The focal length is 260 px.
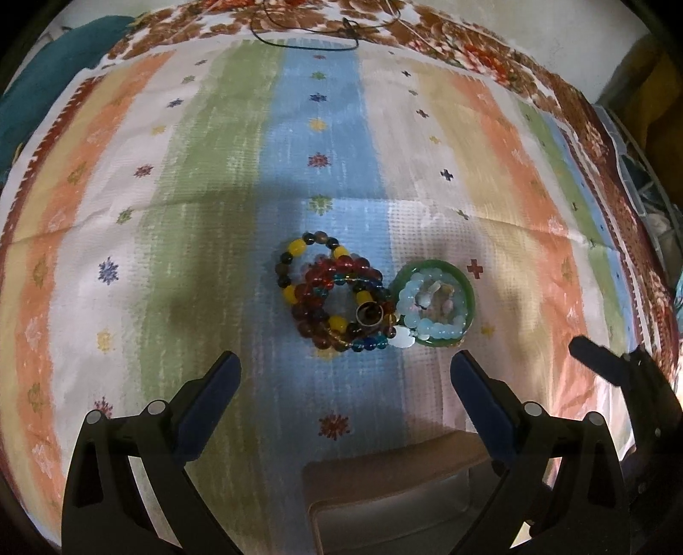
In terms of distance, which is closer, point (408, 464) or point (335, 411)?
point (408, 464)

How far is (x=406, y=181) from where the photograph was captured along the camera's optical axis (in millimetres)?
241

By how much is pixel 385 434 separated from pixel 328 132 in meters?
0.287

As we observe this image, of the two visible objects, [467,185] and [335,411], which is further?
[467,185]

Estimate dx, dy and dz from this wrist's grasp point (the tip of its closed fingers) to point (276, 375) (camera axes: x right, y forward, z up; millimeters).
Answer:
(-47, 38, -30)

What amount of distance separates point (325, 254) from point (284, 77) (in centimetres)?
26.8

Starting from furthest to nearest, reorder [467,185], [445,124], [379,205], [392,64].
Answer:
[392,64] → [445,124] → [467,185] → [379,205]

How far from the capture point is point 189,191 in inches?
7.67

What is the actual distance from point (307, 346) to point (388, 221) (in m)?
0.124

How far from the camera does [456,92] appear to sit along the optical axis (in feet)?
1.133

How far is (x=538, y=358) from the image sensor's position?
0.700 feet

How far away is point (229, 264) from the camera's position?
0.607 feet

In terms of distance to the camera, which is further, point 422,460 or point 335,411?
point 335,411

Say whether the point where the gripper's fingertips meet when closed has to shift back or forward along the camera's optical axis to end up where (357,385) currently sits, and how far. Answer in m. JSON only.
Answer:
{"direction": "forward", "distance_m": 0.048}

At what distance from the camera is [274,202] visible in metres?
0.208

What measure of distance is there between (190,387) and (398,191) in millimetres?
225

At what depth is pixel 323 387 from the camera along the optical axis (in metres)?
0.173

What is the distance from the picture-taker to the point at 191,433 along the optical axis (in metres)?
0.064

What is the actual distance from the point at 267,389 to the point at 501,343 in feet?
0.668

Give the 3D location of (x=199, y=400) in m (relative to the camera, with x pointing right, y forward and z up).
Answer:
(-0.051, 0.074, -0.041)

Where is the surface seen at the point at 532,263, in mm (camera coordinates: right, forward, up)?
(216, 248, 21)

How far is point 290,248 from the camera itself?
197 mm

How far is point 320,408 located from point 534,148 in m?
0.543

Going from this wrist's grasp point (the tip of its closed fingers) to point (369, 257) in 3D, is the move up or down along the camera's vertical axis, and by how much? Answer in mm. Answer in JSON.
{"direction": "up", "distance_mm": 54}

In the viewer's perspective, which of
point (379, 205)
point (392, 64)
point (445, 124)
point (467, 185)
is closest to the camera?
point (379, 205)

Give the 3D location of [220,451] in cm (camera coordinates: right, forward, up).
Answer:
(-8.6, 13.7, -11.6)

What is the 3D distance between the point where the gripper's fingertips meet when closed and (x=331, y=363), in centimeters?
5.5
